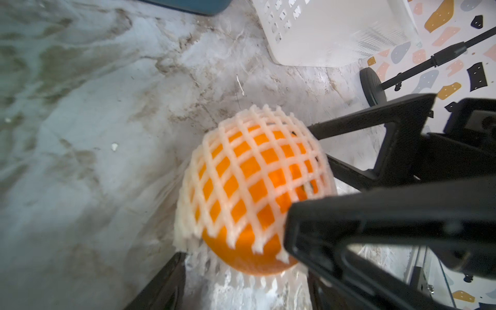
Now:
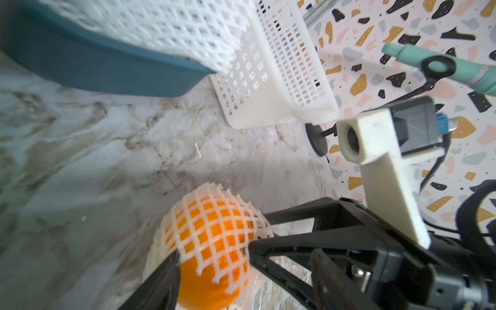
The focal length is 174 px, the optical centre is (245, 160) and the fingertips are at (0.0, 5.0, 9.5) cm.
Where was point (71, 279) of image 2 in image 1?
[105, 215]
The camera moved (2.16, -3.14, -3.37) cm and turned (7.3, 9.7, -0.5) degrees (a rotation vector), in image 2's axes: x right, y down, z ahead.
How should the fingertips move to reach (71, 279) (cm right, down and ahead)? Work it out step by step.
Match in image 1: (105, 215)
Lens distortion: small
Corrected for the turn = (105, 215) rotated by (-7.3, -9.7, 0.5) degrees = (37, 252)
Shift in x = 37 − 71 = -34 px
Pixels from centre = 37 − 245 = -208 px
Depth = (focal length × move right − pixels from centre × move ahead) ÷ shift = (174 × 2.16 − (-208) × (-3.37)) ÷ (-34) = (375.84 − 700.96) ÷ (-34) = -325.12 ÷ (-34) = 9.6 cm
Right of the camera ≈ -9.6 cm
Down from the camera ≈ 6.1 cm
From the fingertips = (right, down, depth) − fingertips = (-9.6, 6.1, 9.6) − (0.0, 5.0, 9.5) = (-9.6, 1.1, 0.1) cm
Between the fingers? no
